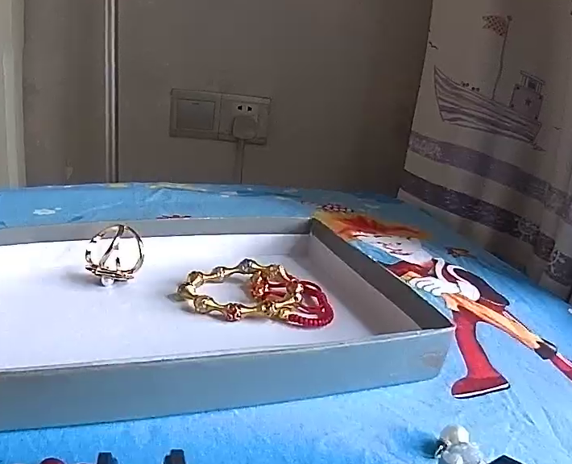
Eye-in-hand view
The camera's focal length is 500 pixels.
<question>Between point column 219, row 25 and point column 530, row 80, what's the distance, in m?</question>
<answer>0.525 m</answer>
<question>Depth reading at point column 11, row 308, in m?</question>
<answer>0.254 m</answer>
<question>How far back from point column 15, row 409 is point column 530, row 80 along the optical axis, in m?</question>
<answer>0.452 m</answer>
